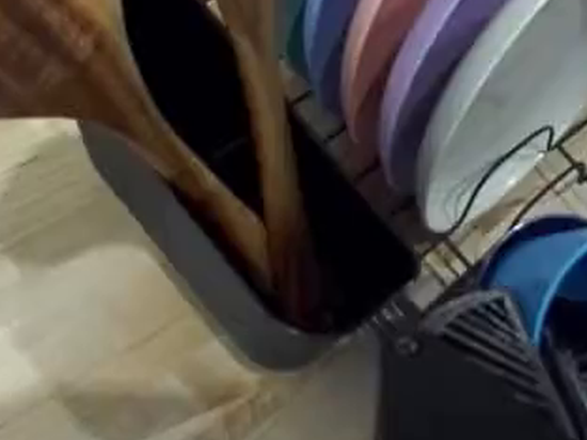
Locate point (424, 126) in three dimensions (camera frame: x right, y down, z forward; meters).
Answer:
(0.058, -0.041, 0.298)

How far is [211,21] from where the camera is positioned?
0.834 ft

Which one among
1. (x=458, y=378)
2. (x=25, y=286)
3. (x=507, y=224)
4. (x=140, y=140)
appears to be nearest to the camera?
(x=458, y=378)

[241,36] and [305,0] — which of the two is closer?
[241,36]

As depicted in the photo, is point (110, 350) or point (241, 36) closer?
point (241, 36)

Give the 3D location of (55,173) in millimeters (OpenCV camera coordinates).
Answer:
(-117, -22, 355)

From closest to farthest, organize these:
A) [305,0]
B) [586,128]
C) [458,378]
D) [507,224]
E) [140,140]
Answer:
[458,378]
[140,140]
[305,0]
[507,224]
[586,128]

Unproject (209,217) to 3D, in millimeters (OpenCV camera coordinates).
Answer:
(-28, -1, 241)

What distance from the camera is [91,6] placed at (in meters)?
0.183

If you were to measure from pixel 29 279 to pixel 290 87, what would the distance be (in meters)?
0.176

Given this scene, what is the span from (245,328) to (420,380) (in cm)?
12.3

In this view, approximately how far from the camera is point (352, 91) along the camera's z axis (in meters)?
0.304

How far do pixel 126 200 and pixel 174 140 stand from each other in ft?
0.323

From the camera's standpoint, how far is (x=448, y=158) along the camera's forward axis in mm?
347

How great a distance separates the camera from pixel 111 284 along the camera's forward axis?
0.338 m

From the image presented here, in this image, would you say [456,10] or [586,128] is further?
[586,128]

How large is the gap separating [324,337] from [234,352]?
0.128 m

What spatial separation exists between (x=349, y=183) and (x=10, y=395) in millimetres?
181

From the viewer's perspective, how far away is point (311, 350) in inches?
9.58

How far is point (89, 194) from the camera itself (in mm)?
354

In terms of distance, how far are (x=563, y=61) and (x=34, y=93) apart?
0.298 m

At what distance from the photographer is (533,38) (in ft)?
1.091

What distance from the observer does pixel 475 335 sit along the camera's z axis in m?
0.164
